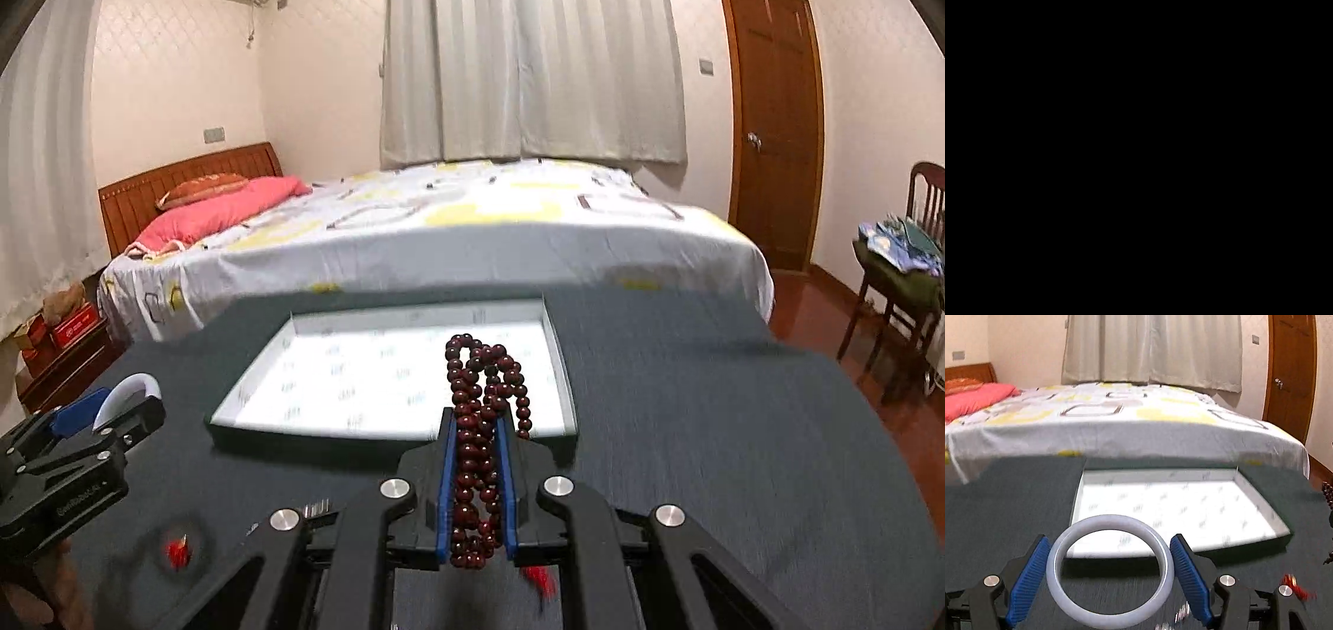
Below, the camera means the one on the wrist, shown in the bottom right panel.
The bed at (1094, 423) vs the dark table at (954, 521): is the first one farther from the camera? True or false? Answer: true
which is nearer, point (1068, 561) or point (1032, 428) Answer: Of point (1068, 561) and point (1032, 428), the camera is closer to point (1068, 561).
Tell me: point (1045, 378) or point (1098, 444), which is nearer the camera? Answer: Depth-wise, of point (1045, 378) and point (1098, 444), the nearer is point (1098, 444).
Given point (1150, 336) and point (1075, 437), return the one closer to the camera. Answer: Out of point (1150, 336) and point (1075, 437), closest to the camera is point (1075, 437).
